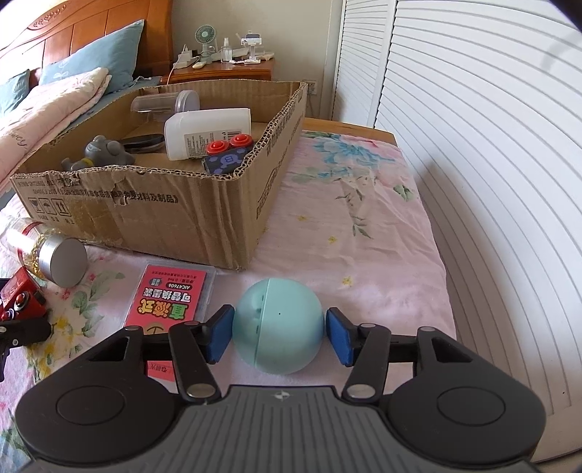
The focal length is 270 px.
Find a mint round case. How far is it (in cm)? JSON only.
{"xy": [278, 329], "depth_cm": 12.1}
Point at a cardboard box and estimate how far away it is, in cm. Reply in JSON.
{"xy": [174, 215], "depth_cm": 15.0}
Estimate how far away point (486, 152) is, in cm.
26.4
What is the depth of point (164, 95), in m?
0.298
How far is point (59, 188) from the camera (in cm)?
15.0
